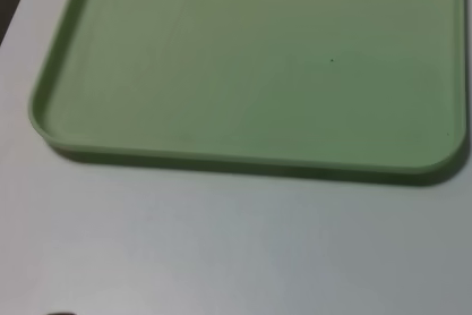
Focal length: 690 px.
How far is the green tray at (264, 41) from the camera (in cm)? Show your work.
Physical span ~ 27.4 cm
Edge pixels: (53, 46), (464, 46)
Apparent span = 464 - 53 = 411 px
Depth = focal length * physical span / apparent span = 690 * 27.4 / 411 = 46.0 cm
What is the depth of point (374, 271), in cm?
38.7
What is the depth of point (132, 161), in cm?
42.3
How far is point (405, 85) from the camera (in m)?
0.45
